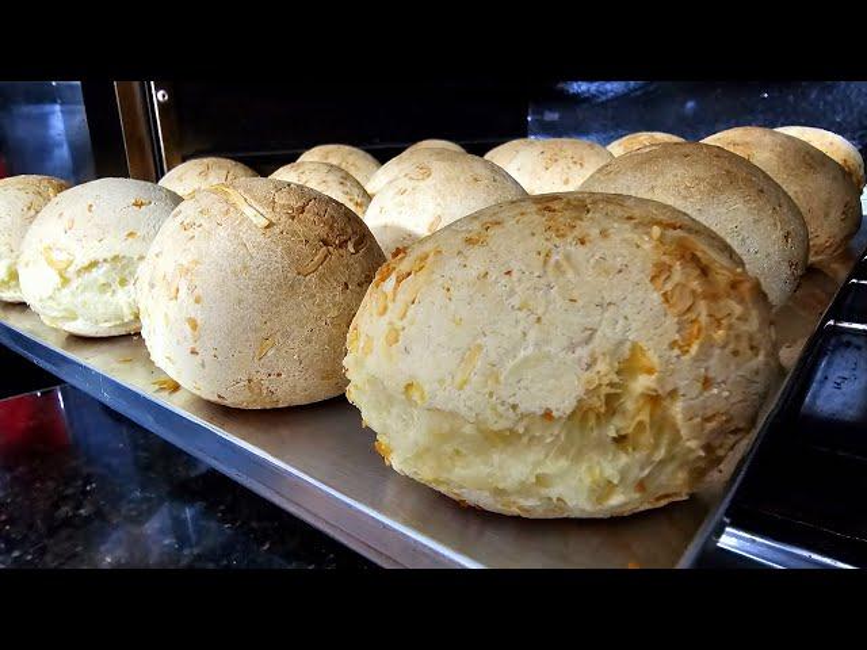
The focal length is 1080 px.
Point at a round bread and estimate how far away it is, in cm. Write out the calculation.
Position in the image: (564, 355)
Edges: (348, 371), (771, 343)
Size in pixels = sqrt((771 - 348)^2 + (371 - 343)^2) = 424 px
Real size ≈ 7.3 cm
Distance = focal length * real size / size in pixels = 1080 * 7.3 / 424 = 18.6 cm
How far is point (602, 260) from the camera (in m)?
0.183
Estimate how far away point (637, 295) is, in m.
0.180
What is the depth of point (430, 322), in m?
0.187
